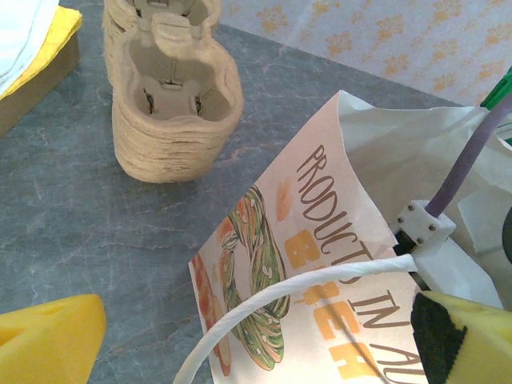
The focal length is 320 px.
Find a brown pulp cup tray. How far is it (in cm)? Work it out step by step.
Location: (178, 102)
Opposite edges: (177, 15), (177, 181)
Size in the image = 181 − 15 = 166 px
True size ≈ 15.6 cm
Distance from the camera = focal length × true size / size in the image = 320 × 15.6 / 166 = 30.1 cm
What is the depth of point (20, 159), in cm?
32.6
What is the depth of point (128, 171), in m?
0.32
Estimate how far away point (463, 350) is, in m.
0.07
